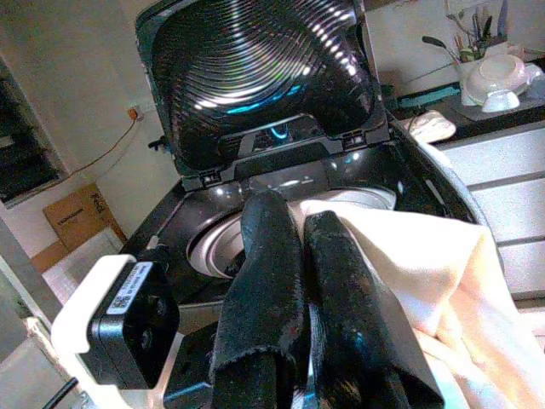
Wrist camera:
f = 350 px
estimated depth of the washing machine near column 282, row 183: 80.4 cm
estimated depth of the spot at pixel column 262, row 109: 68.9 cm
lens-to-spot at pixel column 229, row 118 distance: 70.3 cm
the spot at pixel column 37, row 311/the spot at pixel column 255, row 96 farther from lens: the spot at pixel column 255, row 96
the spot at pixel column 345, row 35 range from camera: 62.1 cm
